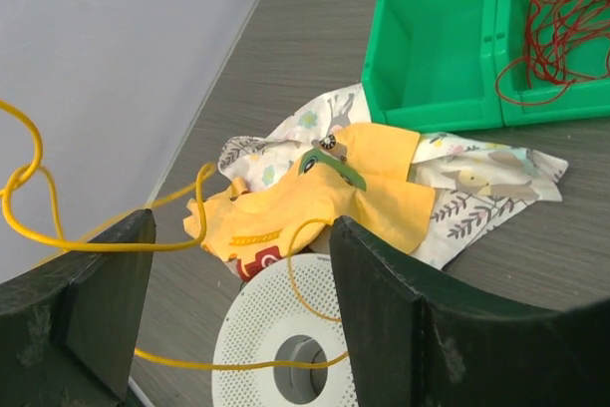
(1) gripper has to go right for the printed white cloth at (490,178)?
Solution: Yes
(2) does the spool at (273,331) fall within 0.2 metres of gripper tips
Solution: No
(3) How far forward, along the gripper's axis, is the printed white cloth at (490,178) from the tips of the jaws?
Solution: Looks like 16.2 centimetres.
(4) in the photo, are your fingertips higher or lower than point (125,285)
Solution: The fingertips are higher in the photo.
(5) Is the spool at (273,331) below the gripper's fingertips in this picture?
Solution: Yes.
